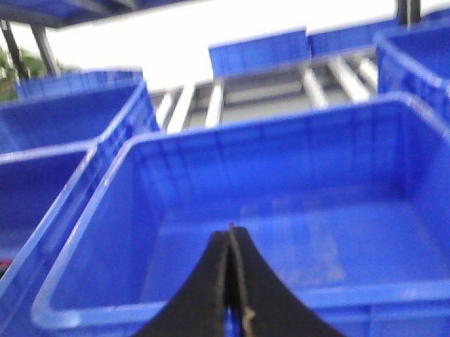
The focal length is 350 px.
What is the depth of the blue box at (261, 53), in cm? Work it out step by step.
True size ≈ 42.2 cm
Edge pixels: (212, 63), (308, 45)
Size in the image = √((308 − 212)² + (63 − 45)²) = 98 px
Depth = focal length × true size ÷ size in the image = 350 × 42.2 ÷ 98 = 150.7 cm
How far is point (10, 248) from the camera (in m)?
0.64
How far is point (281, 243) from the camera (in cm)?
52.6
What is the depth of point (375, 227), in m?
0.51
